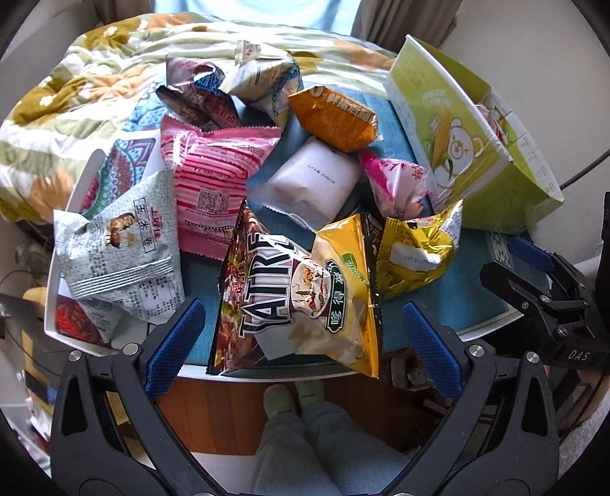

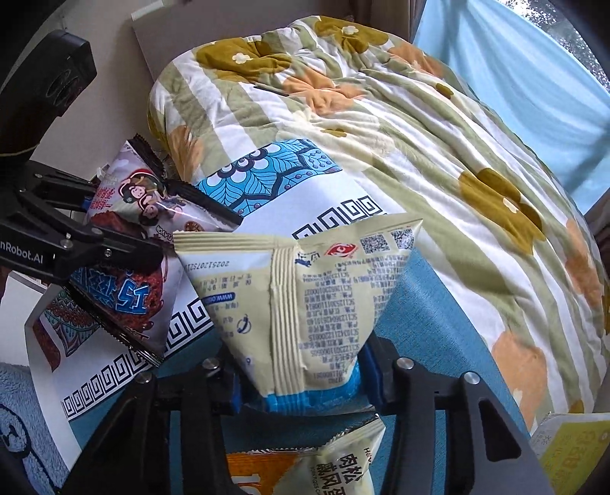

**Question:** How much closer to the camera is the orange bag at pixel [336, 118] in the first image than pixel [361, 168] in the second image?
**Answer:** 9.8 in

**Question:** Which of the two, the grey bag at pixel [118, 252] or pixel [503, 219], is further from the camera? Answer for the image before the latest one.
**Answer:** pixel [503, 219]

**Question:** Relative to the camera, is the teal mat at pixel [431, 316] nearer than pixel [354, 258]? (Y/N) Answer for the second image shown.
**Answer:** N

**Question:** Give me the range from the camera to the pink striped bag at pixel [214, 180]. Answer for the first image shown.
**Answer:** around 6.2 in

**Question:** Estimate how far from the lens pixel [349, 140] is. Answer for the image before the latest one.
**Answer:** around 8.7 in

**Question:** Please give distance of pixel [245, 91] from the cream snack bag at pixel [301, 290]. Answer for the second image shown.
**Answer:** around 28.6 in

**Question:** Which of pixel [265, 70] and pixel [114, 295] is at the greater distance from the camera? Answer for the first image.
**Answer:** pixel [265, 70]

